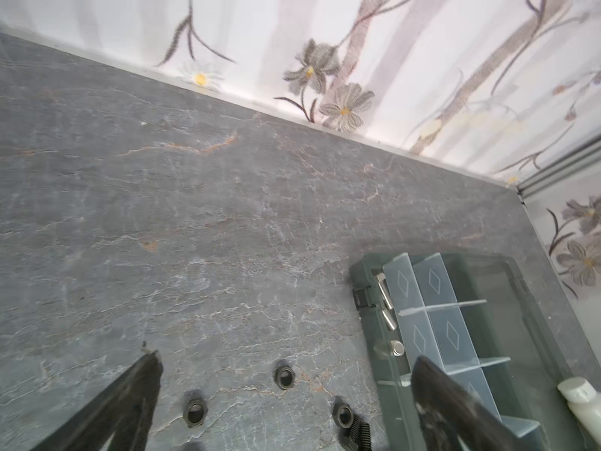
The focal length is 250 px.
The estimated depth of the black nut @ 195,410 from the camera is twenty-five centimetres.
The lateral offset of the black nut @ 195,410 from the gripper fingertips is nine centimetres to the left.
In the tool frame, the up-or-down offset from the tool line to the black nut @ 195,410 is eighteen centimetres down.
